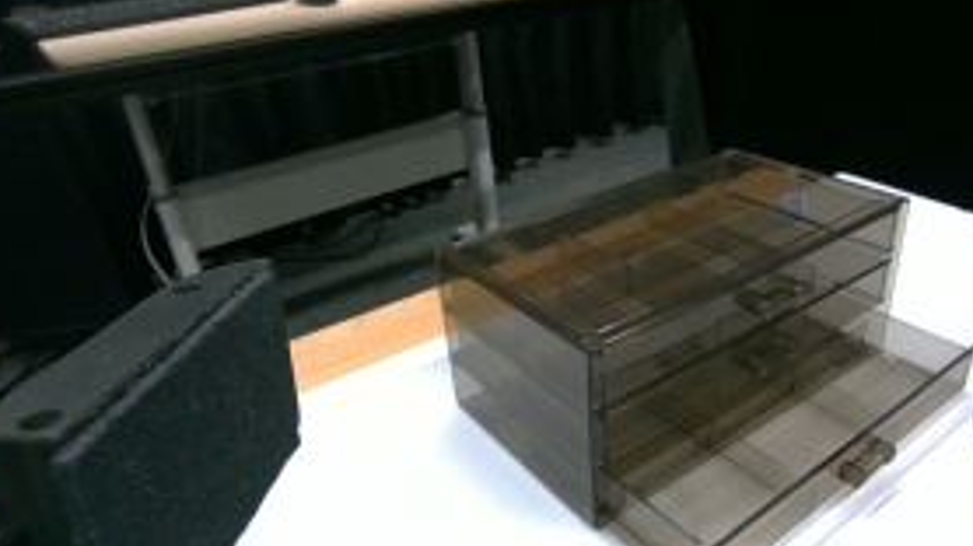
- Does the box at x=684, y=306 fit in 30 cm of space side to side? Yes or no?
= yes
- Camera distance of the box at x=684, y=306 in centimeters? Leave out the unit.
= 34.3
